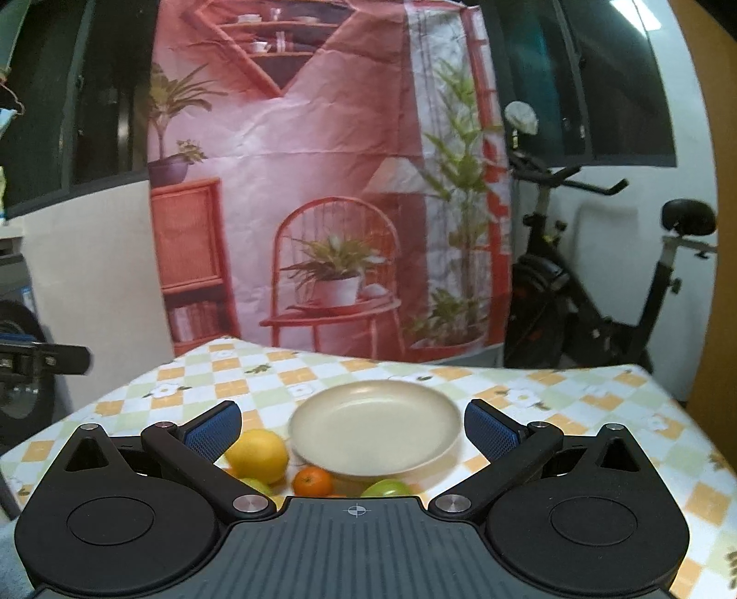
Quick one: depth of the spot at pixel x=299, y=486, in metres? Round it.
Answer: roughly 0.28 metres
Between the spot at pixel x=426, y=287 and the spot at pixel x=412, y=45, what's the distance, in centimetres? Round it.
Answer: roughly 90 centimetres
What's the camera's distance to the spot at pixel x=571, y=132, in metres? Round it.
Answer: roughly 1.29 metres
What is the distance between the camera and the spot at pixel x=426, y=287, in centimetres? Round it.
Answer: roughly 118 centimetres
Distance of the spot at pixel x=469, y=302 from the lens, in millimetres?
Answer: roughly 1254 millimetres
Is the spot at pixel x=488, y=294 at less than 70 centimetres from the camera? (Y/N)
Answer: N
